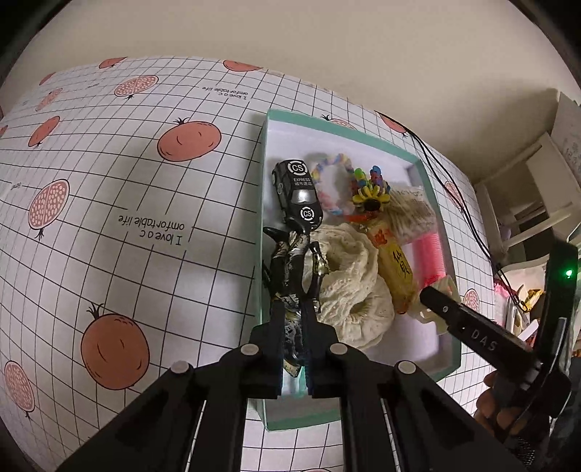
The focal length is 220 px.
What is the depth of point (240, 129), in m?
0.223
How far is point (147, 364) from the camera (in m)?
0.127
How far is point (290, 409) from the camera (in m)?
0.146
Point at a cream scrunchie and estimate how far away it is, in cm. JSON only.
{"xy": [356, 297], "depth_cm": 14.7}
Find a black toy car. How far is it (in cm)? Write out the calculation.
Position in the image: (291, 177)
Edges: (279, 201), (315, 189)
Span in pixels = √((315 - 279)² + (201 - 189)²) = 38 px
True span ≈ 3.2 cm
Depth = focal length × true span / span in pixels = 220 × 3.2 / 38 = 18.5 cm
